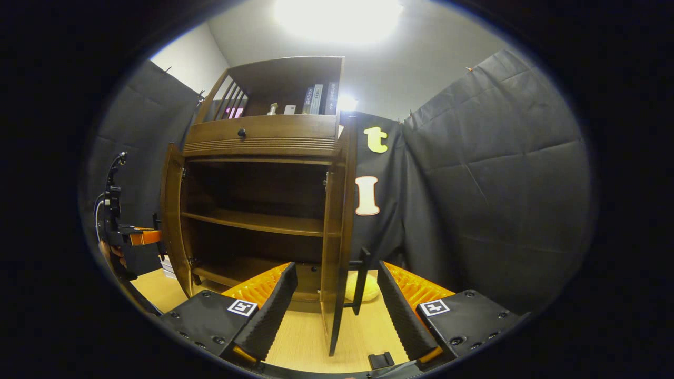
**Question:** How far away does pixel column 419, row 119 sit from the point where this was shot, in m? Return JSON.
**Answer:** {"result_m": 1.033}

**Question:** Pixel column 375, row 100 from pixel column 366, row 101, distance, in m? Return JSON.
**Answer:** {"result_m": 0.095}

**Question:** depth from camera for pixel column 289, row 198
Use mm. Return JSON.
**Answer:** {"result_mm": 814}

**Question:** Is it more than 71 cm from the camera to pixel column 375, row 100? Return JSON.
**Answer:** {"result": true}

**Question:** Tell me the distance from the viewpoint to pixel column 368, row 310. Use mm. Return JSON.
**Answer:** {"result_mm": 510}

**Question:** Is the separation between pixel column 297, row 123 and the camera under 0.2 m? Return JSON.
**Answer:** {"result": false}

